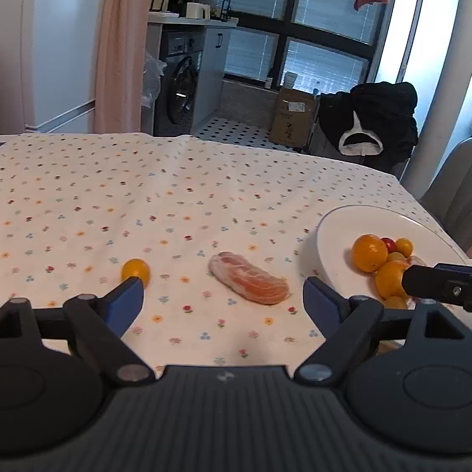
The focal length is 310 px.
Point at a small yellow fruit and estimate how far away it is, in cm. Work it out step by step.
Pixel: (136, 267)
Opposite edges: (122, 267), (150, 275)
Size in pixels = sqrt((150 - 122)^2 + (275 - 267)^2) = 29 px
Real size: about 2.3 cm
Depth = focal length * real size / size in pixels = 310 * 2.3 / 29 = 24.6 cm
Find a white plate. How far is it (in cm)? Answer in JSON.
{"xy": [345, 223], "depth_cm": 32.3}
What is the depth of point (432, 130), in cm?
107.2
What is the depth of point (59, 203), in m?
0.31
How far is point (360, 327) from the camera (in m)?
0.08
